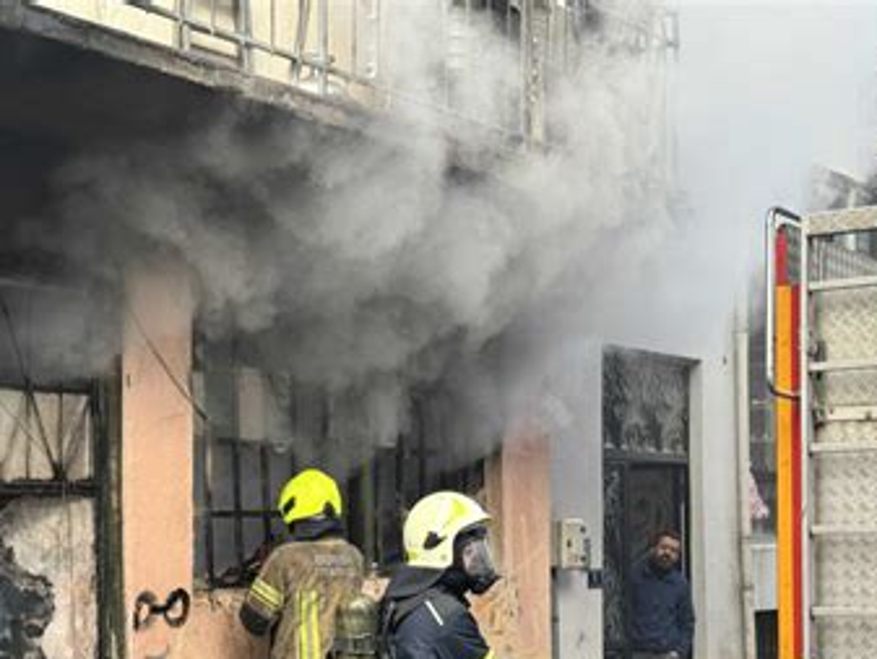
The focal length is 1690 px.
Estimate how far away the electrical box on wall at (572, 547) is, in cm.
979.7
